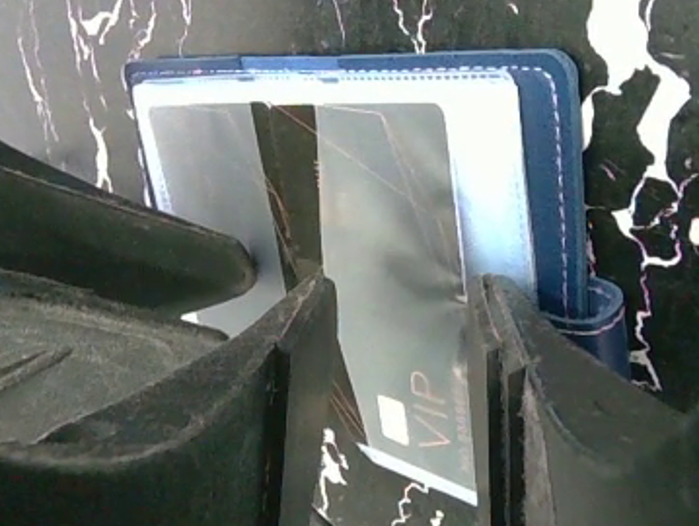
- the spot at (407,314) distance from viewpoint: 16.8cm
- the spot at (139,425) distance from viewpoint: 7.8cm
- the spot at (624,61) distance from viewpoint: 12.0cm
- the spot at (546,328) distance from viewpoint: 10.9cm
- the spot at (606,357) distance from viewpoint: 13.3cm
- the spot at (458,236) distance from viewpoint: 15.1cm
